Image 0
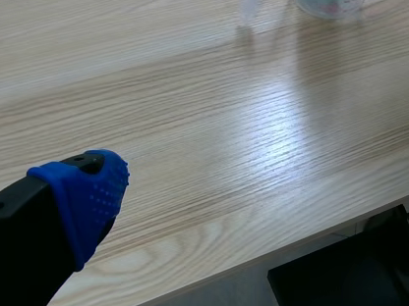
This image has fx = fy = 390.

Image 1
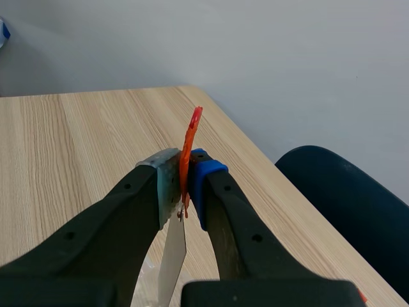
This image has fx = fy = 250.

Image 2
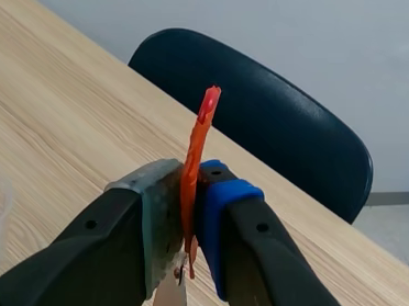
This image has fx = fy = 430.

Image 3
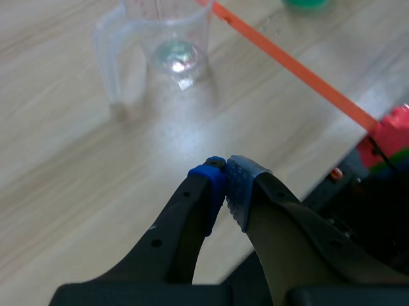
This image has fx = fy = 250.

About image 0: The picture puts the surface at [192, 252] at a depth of 0.264 m.
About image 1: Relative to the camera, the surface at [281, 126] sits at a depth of 0.839 m.
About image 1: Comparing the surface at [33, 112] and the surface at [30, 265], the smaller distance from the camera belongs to the surface at [30, 265].
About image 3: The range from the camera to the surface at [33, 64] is 0.305 m.
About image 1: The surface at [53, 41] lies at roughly 0.710 m from the camera.
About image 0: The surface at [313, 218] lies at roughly 0.269 m from the camera.
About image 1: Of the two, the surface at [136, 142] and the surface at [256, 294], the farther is the surface at [136, 142].
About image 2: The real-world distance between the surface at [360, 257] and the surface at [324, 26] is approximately 0.725 m.
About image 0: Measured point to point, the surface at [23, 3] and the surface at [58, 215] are 0.392 m apart.
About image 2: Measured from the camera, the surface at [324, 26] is 1.082 m away.
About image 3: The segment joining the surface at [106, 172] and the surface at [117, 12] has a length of 0.150 m.
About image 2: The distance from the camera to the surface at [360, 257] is 0.525 m.
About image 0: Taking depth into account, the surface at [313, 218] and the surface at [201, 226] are 0.079 m apart.
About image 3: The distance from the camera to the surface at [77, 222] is 0.231 m.
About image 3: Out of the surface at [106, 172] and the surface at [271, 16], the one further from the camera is the surface at [271, 16].
